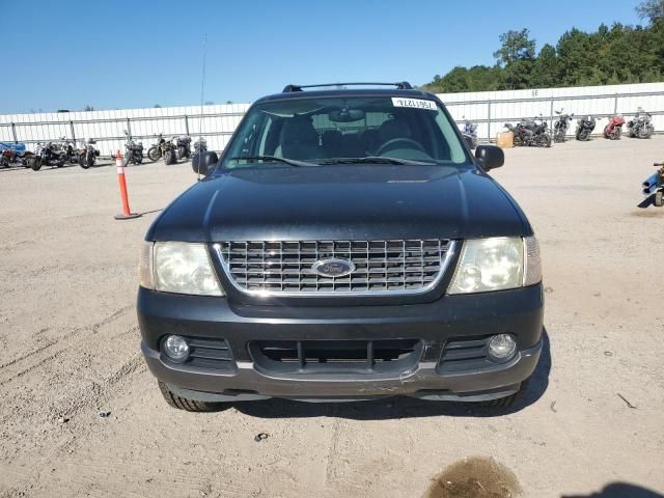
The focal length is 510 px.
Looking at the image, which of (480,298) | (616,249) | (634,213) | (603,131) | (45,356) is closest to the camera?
(480,298)

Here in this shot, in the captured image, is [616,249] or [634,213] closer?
[616,249]

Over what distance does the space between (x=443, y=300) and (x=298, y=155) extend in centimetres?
168

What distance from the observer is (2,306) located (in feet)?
15.3

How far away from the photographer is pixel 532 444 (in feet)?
8.17

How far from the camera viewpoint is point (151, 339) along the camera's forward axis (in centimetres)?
231

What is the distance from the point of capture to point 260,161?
3.34m

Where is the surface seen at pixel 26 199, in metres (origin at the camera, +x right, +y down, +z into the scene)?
(-7.41, -1.20, 12.34)

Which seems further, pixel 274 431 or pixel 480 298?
pixel 274 431

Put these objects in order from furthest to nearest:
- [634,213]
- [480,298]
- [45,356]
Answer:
[634,213], [45,356], [480,298]

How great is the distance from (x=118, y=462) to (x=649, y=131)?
27692 mm

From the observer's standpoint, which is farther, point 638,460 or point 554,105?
point 554,105

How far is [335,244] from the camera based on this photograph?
2.15 m

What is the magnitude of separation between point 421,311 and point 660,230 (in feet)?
20.1

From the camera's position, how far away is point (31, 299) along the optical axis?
483 cm

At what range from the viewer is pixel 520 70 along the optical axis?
69125 mm

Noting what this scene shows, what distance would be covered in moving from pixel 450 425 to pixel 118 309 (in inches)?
122

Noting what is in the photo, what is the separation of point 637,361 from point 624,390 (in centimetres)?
44

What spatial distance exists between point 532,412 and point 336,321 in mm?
1390

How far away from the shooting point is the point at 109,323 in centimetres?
416

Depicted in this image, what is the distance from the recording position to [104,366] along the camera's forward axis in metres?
3.43

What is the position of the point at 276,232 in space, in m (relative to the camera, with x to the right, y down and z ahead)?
(-0.24, -0.07, 2.15)

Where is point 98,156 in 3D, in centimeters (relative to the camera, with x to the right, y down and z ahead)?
(-1109, -440, 2409)
